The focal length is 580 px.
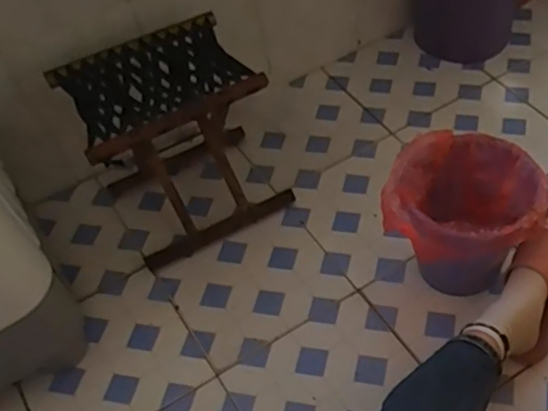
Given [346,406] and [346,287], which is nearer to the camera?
[346,406]

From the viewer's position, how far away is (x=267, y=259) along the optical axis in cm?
119.1

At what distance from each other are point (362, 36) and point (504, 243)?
0.846m

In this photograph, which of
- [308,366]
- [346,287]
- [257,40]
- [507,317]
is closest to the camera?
[507,317]

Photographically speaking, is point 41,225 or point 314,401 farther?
point 41,225

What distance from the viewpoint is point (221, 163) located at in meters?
1.335

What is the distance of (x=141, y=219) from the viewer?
1.318 m

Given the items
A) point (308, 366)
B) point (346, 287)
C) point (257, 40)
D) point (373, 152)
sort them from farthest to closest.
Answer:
point (257, 40)
point (373, 152)
point (346, 287)
point (308, 366)

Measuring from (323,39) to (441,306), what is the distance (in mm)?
804

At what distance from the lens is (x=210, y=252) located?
122.3cm

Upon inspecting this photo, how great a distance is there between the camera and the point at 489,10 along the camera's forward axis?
1512mm

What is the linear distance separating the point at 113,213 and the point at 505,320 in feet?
2.876

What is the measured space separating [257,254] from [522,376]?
1.858ft

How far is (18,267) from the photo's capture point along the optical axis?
3.053 ft

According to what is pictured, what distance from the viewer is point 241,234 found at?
1244 mm

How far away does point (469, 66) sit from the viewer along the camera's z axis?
1496mm

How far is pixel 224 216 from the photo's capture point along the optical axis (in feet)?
4.210

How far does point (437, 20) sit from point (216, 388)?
3.564 feet

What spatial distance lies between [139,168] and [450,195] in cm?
71.2

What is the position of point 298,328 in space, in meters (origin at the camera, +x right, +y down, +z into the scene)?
(0.047, 0.232, 1.071)

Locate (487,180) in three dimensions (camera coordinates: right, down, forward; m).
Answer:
(0.374, -0.041, 0.997)

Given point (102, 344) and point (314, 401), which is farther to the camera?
point (102, 344)

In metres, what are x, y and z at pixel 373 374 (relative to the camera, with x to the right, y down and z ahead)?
(0.175, 0.296, 0.972)
